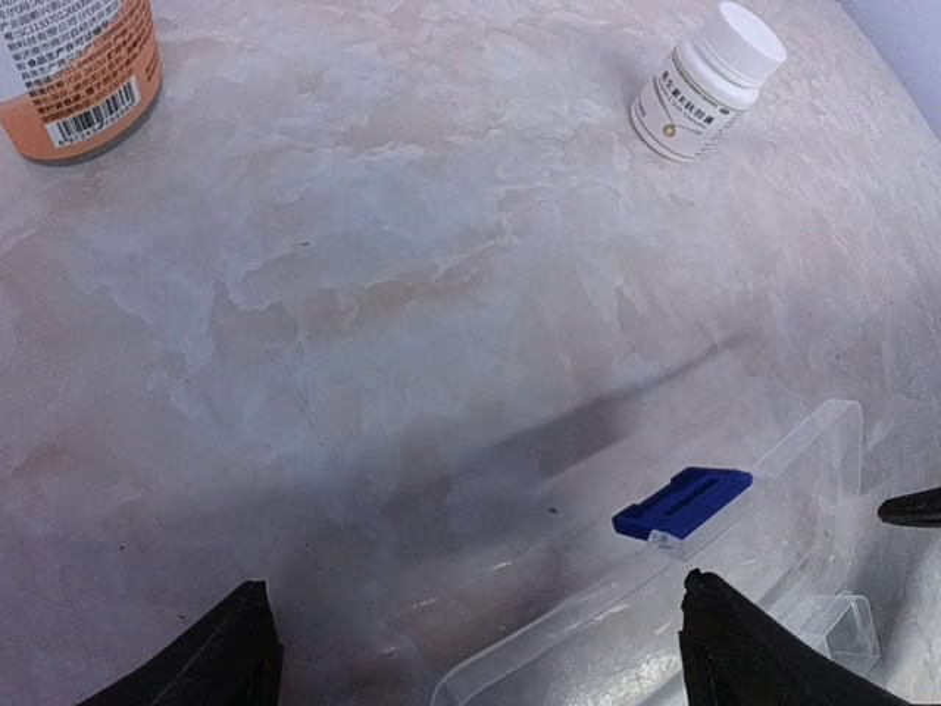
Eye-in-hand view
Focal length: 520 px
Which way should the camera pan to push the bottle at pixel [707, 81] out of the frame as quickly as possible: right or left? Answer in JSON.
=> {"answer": "left"}
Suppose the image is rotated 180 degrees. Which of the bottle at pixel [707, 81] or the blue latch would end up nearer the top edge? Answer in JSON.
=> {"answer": "the blue latch"}
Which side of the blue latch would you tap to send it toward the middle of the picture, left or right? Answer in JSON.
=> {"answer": "right"}
